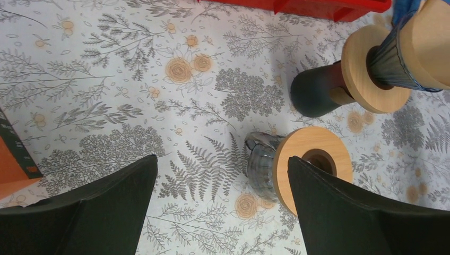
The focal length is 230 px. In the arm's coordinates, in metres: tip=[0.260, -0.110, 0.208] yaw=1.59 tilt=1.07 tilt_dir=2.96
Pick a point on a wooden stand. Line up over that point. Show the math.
Wooden stand: pixel (313, 143)
Going straight down, the gripper lands at: (177, 162)
Gap right in the picture ≈ 0.155 m
Gap up in the picture ≈ 0.024 m
Picture right, in the arm's axes = (cos(yaw), sin(yaw)) = (cos(1.59), sin(1.59)) = (-0.019, 1.000)
Picture up, in the arm's axes = (-sin(yaw), cos(yaw)) = (-1.000, -0.019)
Move = gap right × picture right + gap up × picture up = 0.155 × (-0.019, 1.000) + 0.024 × (-1.000, -0.019) = (-0.027, 0.155) m
New position = tip + move = (0.260, -0.110) + (-0.027, 0.155) = (0.233, 0.045) m
Length of the move = √((-0.027)² + 0.155²) = 0.157 m
Already lined up (within 0.02 m)? 0.157 ≥ 0.02, so no
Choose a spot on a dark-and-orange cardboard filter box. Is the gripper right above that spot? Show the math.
Dark-and-orange cardboard filter box: pixel (20, 173)
Going straight down, the gripper lands at: (177, 162)
Gap right in the picture ≈ -0.163 m
Gap up in the picture ≈ -0.014 m
Picture right, in the arm's axes = (cos(yaw), sin(yaw)) = (cos(1.59), sin(1.59)) = (-0.019, 1.000)
Picture up, in the arm's axes = (-sin(yaw), cos(yaw)) = (-1.000, -0.019)
Move = gap right × picture right + gap up × picture up = -0.163 × (-0.019, 1.000) + (-0.014) × (-1.000, -0.019) = (0.017, -0.163) m
New position = tip + move = (0.260, -0.110) + (0.017, -0.163) = (0.277, -0.273) m
Length of the move = √(0.017² + (-0.163)²) = 0.164 m
Lined up (within 0.02 m)? 0.164 ≥ 0.02, so no
